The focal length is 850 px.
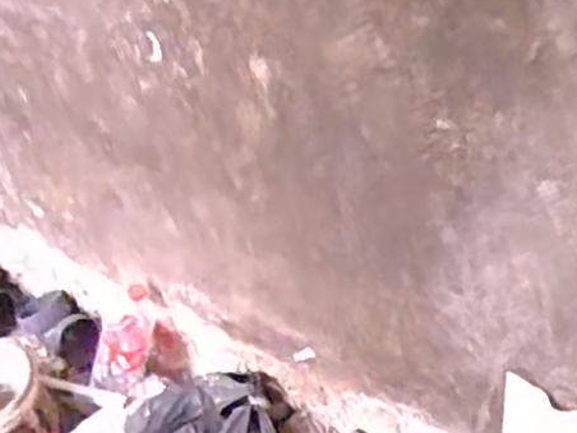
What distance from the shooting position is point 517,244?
3.195ft

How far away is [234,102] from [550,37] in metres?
0.452

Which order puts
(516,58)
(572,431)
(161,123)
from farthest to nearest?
(161,123), (572,431), (516,58)

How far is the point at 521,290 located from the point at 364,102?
298 mm

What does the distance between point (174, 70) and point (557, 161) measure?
0.520m

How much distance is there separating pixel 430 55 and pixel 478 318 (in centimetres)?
37.9

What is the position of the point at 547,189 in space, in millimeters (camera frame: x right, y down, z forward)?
(283, -29, 905)

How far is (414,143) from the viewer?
0.987 metres

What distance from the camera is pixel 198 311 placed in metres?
1.501

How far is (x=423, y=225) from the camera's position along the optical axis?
1055mm

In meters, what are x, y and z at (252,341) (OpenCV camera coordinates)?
(-0.056, 0.214, 1.488)

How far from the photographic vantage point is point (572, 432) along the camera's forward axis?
1118mm

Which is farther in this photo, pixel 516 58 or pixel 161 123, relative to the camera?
pixel 161 123

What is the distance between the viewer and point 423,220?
1048mm

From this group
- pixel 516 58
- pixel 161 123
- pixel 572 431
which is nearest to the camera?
pixel 516 58

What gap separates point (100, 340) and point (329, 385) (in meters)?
0.471

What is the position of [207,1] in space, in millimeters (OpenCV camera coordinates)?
(-92, -256, 1052)

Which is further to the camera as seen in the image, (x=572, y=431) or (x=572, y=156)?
(x=572, y=431)

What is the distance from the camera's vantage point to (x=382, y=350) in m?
1.270

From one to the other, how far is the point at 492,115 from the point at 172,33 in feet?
1.469

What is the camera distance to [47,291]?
1806mm

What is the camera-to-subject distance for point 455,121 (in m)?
0.919

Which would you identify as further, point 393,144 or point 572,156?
point 393,144
